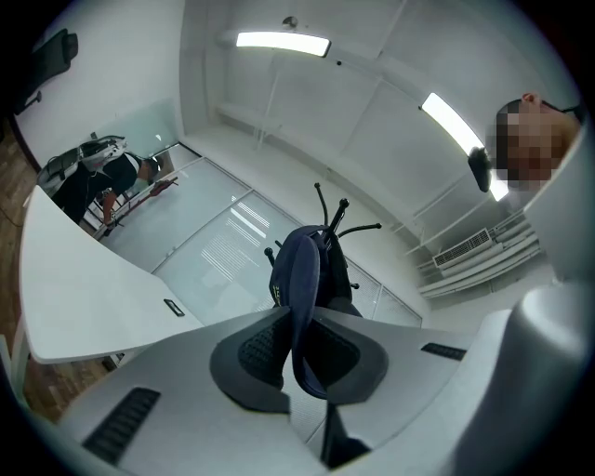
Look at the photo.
the spot at <335, 164> depth: 1.70 m
sensor-to-spot at <286, 149> distance: 2.03 m
nearest to cam (the spot at <382, 130>|the spot at <396, 178>): The spot at <382, 130>
est. distance the spot at <396, 178> to the spot at <386, 176>: 0.13 m
depth reading for the spot at <278, 198>: 1.65 m
distance the spot at <380, 195> to the spot at <286, 149>: 1.58 m
